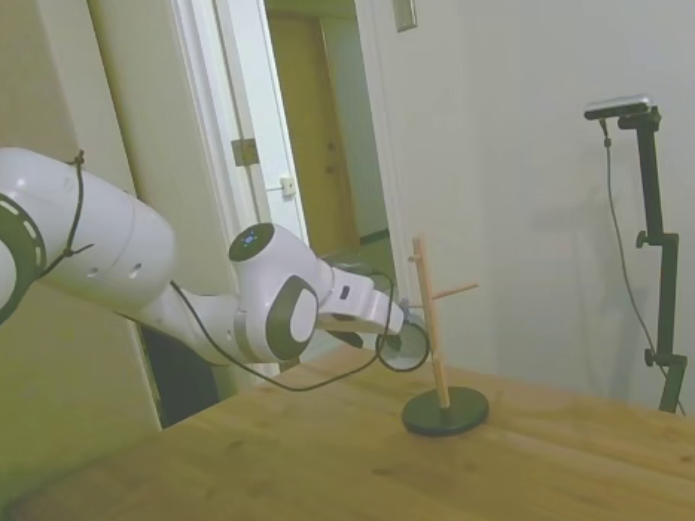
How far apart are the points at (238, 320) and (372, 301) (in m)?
0.20
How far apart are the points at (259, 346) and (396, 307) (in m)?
0.23
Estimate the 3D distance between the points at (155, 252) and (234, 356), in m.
0.23
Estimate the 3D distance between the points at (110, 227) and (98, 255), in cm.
2.7
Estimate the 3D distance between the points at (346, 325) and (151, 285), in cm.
37.5
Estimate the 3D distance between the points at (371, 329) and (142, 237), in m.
0.41
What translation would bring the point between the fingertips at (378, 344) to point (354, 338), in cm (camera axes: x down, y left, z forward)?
-1.0, 4.2, 0.6
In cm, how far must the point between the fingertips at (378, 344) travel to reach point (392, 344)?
6.0
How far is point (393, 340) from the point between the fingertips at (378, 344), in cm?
6.8
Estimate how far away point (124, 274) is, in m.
0.54
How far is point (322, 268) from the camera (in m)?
0.82
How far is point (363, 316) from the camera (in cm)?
82.5
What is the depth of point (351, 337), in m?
1.01
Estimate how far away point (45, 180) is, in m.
0.47
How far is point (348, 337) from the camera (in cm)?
100.5
